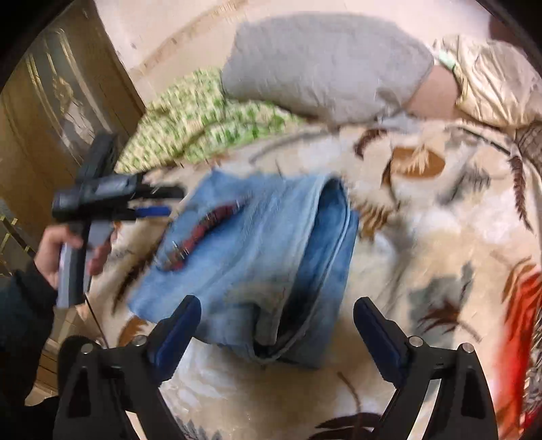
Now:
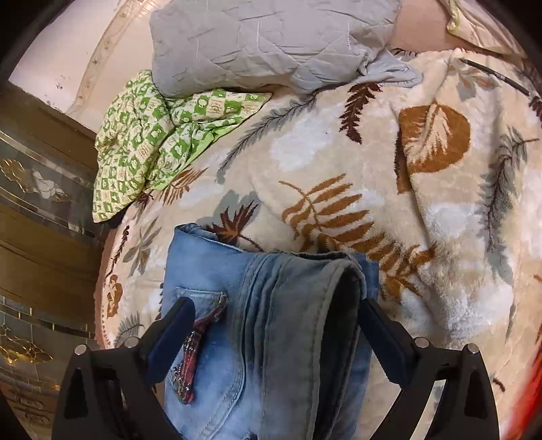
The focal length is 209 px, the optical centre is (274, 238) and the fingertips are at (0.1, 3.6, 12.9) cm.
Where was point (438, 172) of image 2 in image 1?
[412, 181]
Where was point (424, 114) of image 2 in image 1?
[412, 151]
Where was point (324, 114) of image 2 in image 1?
[343, 140]
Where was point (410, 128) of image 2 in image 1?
[399, 156]
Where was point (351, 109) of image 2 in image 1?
[362, 141]
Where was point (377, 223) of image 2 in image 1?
[363, 198]
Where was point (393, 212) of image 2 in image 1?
[375, 194]
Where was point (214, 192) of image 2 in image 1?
[244, 171]
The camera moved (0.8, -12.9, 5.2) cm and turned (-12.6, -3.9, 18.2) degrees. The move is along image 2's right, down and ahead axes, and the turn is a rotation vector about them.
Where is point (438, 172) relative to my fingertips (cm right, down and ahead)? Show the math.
Same point in image 1: (412, 181)
Lens distortion: too large to triangulate
Estimated depth: about 15.1 cm
Right of the camera: about 16.3 cm
Down from the camera: about -6.5 cm
From the fingertips = (right, down, depth) - fingertips = (16.3, -6.5, 15.1) - (0.1, 3.6, 12.9) = (16.2, -10.1, 2.2) cm
Between the fingers? no
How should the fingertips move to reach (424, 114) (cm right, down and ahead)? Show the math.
Same point in image 1: (412, 151)
Lens distortion: too large to triangulate
Estimated depth: about 17.0 cm
Right of the camera: about 18.4 cm
Down from the camera: about -15.2 cm
From the fingertips = (right, down, depth) - fingertips = (18.4, -15.2, 17.0) - (0.1, 3.6, 12.9) = (18.3, -18.8, 4.1) cm
Between the fingers? no
